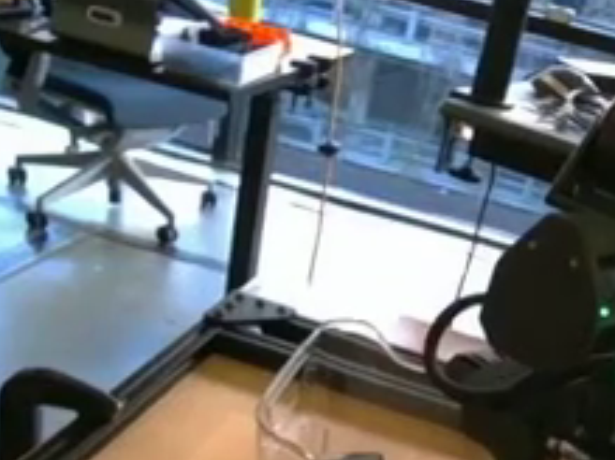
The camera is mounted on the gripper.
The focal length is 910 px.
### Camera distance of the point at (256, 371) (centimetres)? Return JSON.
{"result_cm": 78.5}

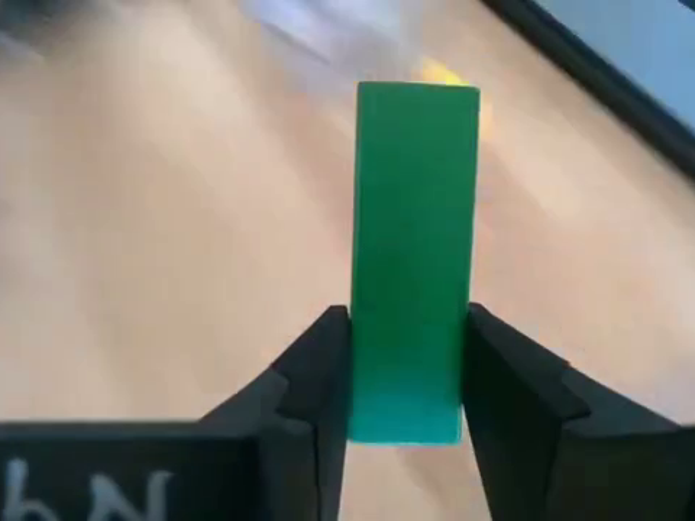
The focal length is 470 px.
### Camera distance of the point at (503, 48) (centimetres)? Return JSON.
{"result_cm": 45.5}

